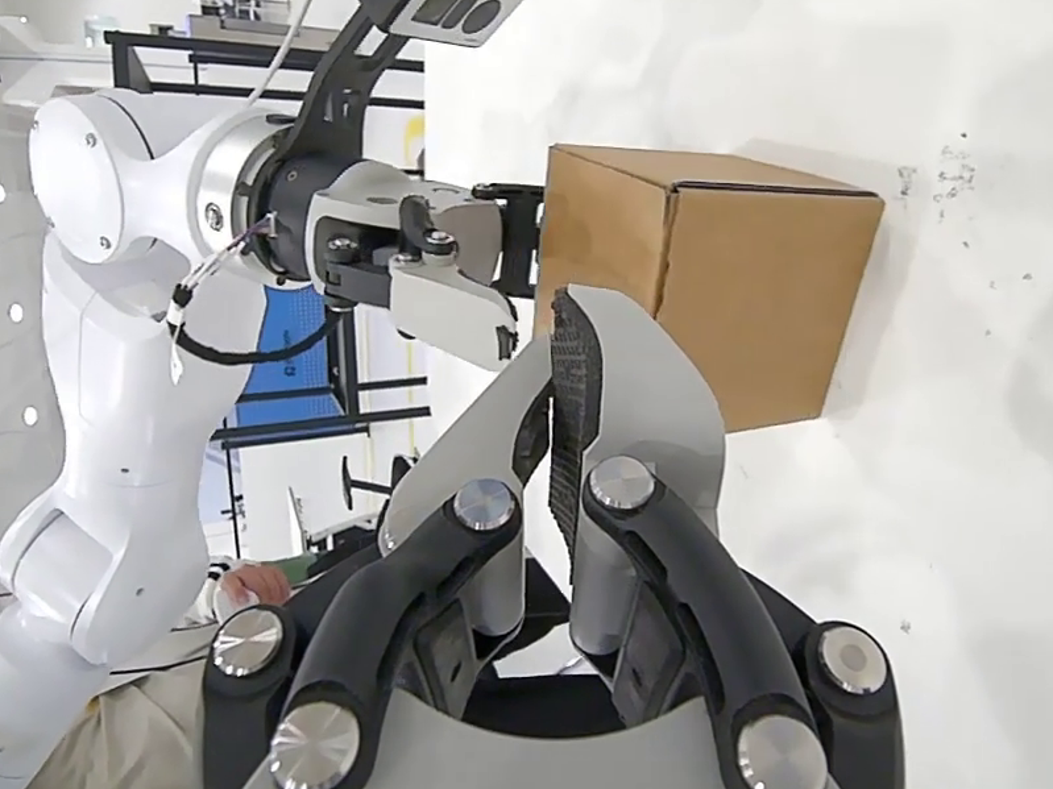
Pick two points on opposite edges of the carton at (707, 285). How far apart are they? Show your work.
Physical span ≈ 11.0 cm
Opposite edges: (542, 243), (849, 322)
Apparent span = √((849 − 542)² + (322 − 243)²) = 317 px
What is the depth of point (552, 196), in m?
0.23
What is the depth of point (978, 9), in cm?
16.3
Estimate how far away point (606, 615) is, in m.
0.09
